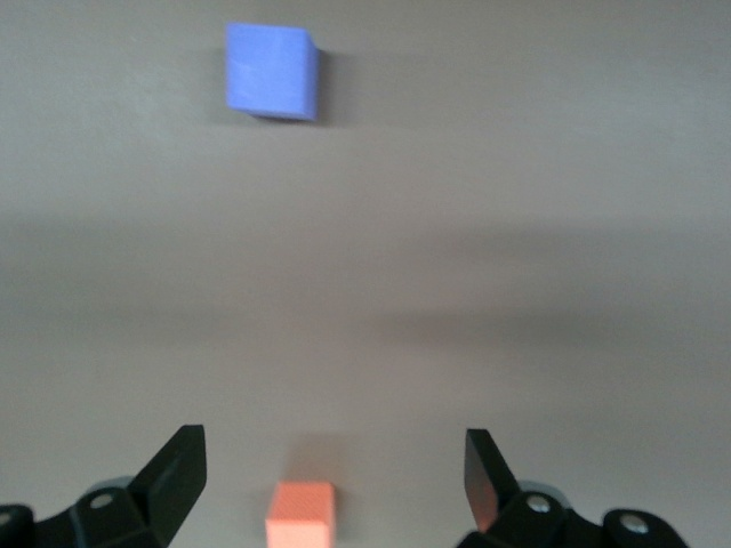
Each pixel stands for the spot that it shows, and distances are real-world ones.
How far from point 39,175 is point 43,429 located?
0.280m

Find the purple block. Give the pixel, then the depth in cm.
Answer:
[270,70], 33.3 cm

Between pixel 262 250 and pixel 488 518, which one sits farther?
pixel 262 250

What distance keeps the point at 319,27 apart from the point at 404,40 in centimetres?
7.4

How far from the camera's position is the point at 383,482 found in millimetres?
499

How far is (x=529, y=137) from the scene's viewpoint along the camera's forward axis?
400mm

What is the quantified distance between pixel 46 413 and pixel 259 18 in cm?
46.6

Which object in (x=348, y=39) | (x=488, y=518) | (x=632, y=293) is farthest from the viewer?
(x=632, y=293)

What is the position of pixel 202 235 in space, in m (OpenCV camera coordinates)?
(-0.160, -0.039, 0.426)

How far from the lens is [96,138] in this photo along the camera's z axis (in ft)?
1.322

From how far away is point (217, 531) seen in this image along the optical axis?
1.706ft

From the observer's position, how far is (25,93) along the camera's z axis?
0.393 m

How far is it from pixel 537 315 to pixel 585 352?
0.220ft

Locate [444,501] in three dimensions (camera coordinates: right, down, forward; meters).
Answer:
(0.088, 0.260, 0.505)

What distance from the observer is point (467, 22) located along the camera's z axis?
1.232 feet

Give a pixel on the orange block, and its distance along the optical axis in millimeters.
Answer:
(302, 516), 459 millimeters

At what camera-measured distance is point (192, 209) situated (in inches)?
16.51

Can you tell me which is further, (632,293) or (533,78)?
(632,293)

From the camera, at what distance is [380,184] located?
41.2cm
